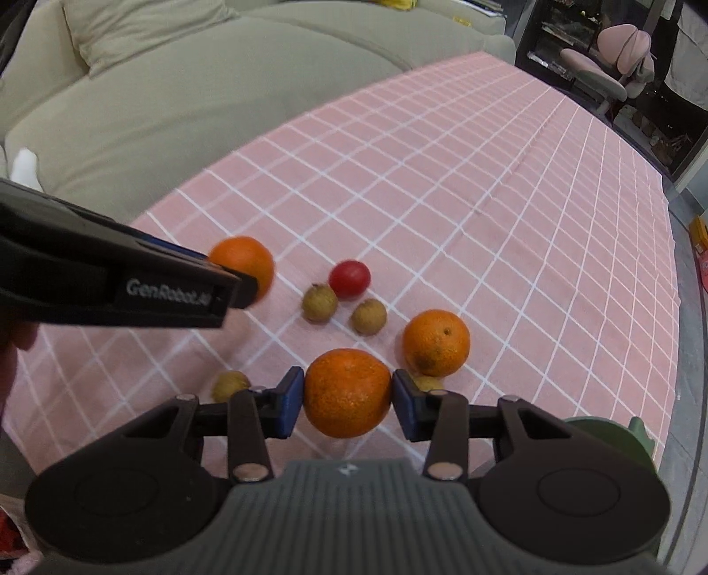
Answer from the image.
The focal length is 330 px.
Depth estimate for the point at 174,210, please.
around 28.0 cm
Depth estimate for the orange at 436,344, please.
around 20.5 cm
Depth estimate for the point at 337,332, please.
around 24.0 cm
Depth estimate for the point at 578,88, please.
around 157.4 cm
Depth estimate for the point at 596,87, please.
around 122.9 cm
Depth estimate for the point at 417,303, please.
around 25.9 cm
